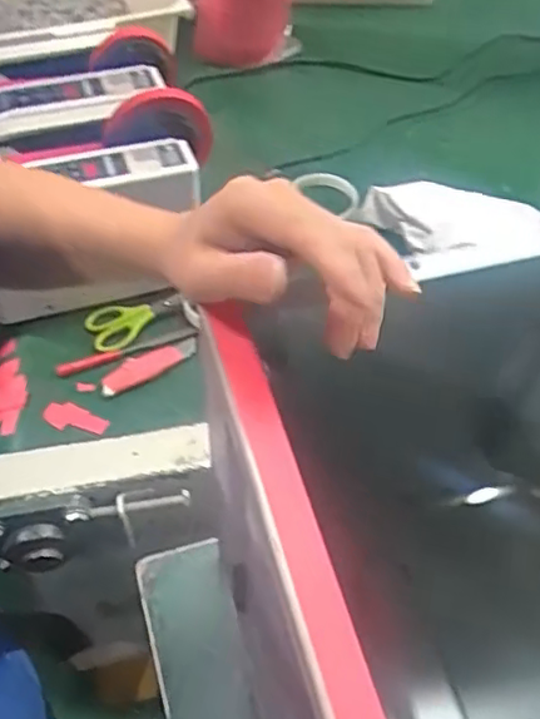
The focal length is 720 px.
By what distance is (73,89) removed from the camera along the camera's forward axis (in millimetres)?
713

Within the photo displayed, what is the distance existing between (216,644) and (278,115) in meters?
0.782

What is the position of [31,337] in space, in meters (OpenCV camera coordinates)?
(-0.236, -0.022, 0.709)

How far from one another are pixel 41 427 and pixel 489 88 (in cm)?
76.2

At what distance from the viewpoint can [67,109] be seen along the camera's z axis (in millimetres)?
709

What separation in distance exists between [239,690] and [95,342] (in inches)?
13.56

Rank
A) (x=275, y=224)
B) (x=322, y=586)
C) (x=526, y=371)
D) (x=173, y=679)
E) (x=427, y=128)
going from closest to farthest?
(x=322, y=586)
(x=275, y=224)
(x=526, y=371)
(x=173, y=679)
(x=427, y=128)

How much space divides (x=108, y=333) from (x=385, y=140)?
54.3 cm

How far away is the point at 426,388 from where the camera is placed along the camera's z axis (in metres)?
0.458

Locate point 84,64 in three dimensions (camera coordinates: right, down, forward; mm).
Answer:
(-199, -316, 764)

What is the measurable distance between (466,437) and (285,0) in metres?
0.751

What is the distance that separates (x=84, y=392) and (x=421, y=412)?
1.060ft

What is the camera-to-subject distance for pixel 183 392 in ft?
2.183

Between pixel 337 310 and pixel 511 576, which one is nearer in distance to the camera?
pixel 337 310

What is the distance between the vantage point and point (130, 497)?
0.613 meters

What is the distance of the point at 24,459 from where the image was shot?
0.615 meters

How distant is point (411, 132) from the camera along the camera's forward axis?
1.002 meters

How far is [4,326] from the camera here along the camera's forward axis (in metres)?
0.701

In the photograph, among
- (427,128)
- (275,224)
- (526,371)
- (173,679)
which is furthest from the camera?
(427,128)

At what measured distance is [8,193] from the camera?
0.389 m

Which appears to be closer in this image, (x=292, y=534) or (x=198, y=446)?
(x=292, y=534)

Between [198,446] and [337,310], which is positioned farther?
[198,446]

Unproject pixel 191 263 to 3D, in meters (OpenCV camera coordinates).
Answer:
(-0.034, -0.041, 0.310)
